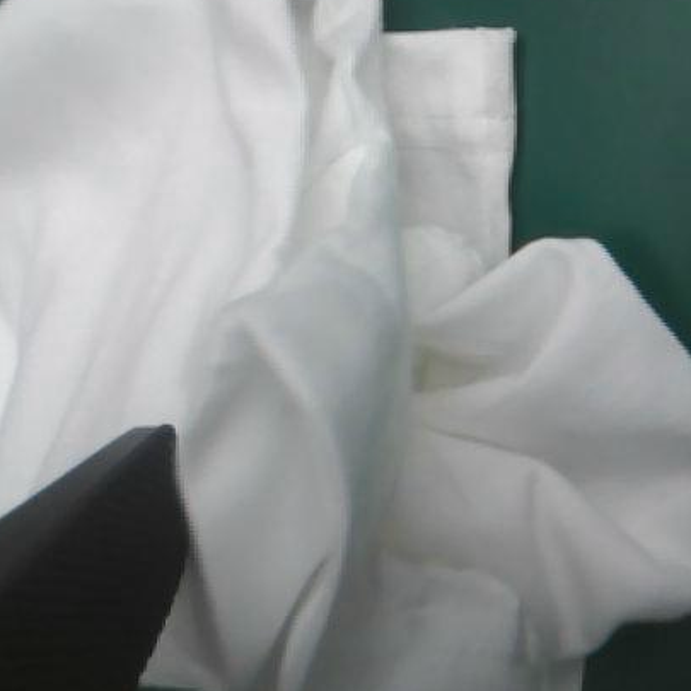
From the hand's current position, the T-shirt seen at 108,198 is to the left.
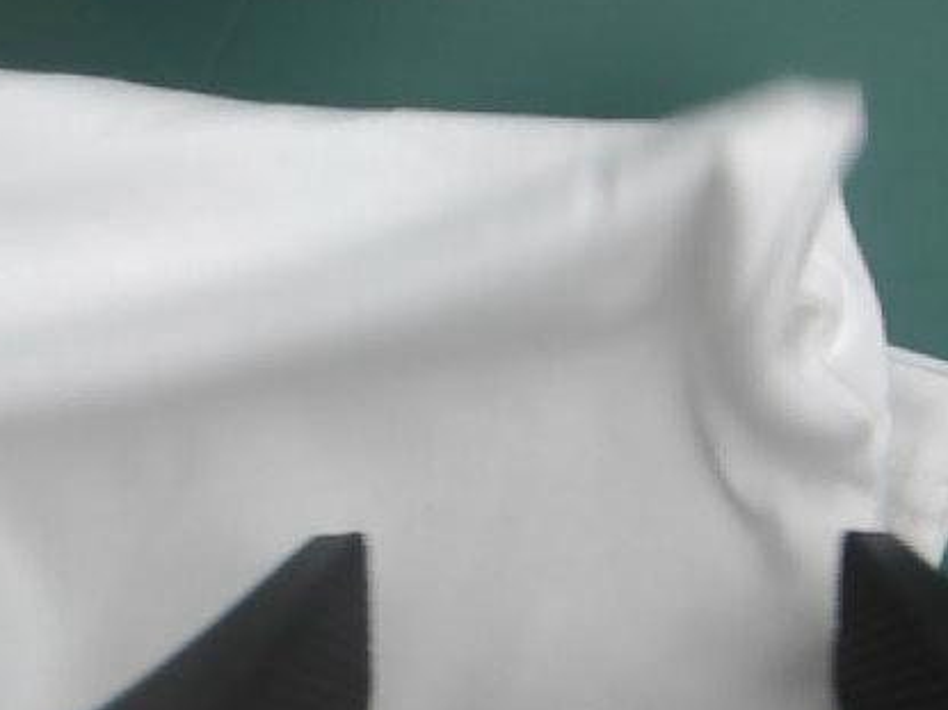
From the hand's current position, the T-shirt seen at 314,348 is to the left.
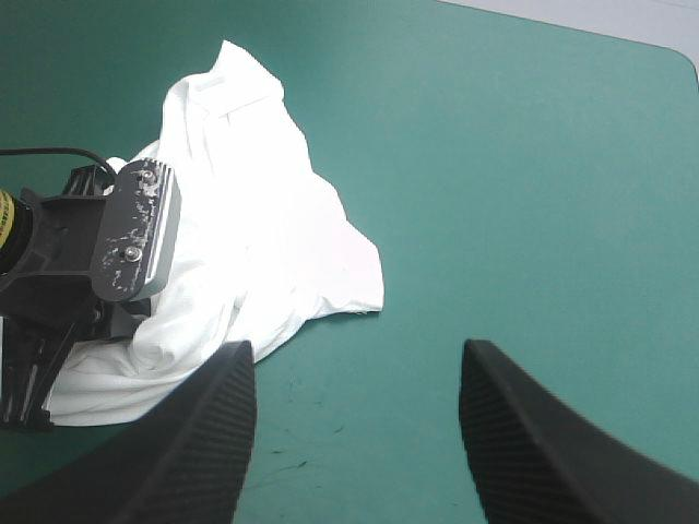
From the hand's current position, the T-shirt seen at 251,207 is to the left.
